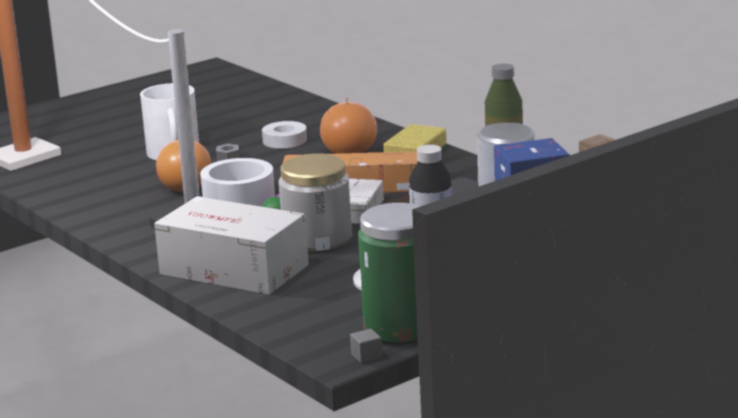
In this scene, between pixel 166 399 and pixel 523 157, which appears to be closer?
pixel 523 157

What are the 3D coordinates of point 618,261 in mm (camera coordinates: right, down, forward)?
(255, 54, 1713)

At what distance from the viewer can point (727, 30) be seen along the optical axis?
5699 millimetres

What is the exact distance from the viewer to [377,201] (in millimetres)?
2223

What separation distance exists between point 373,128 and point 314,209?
1.156 feet

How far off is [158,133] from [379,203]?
0.39 m

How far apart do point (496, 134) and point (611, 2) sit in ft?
13.35

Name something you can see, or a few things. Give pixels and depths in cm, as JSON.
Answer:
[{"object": "box", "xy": [231, 245], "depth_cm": 199.3}]

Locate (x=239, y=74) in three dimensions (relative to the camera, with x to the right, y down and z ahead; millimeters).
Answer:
(-217, -226, 2816)

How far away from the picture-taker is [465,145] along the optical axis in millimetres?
4768

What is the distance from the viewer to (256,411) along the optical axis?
338.4cm

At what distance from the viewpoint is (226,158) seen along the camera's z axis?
7.925 ft

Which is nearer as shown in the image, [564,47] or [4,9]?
[4,9]

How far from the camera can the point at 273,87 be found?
107.88 inches

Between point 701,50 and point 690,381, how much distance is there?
3.80m

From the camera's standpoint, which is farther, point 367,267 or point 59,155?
point 59,155

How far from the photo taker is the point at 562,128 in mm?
4863

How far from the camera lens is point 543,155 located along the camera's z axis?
2.01m
